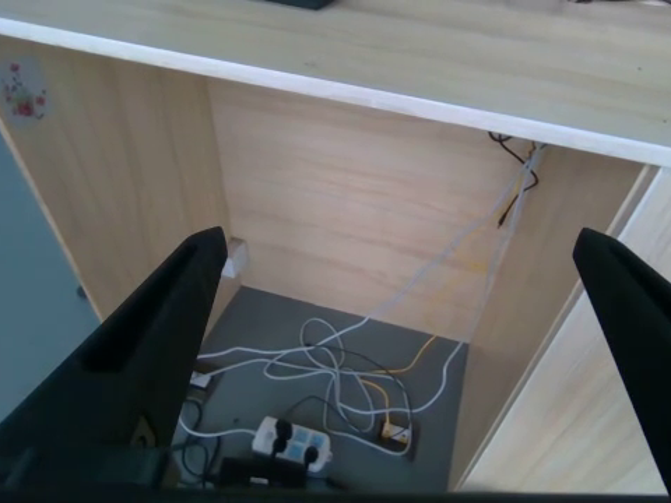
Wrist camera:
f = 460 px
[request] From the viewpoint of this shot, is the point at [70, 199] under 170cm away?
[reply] Yes
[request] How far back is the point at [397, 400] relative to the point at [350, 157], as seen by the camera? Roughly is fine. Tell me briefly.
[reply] 16cm.
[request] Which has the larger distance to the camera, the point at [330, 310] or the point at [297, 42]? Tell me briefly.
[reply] I think the point at [330, 310].
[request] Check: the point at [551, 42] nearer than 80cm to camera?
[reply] Yes
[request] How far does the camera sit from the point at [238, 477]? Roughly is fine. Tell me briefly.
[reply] About 109cm.
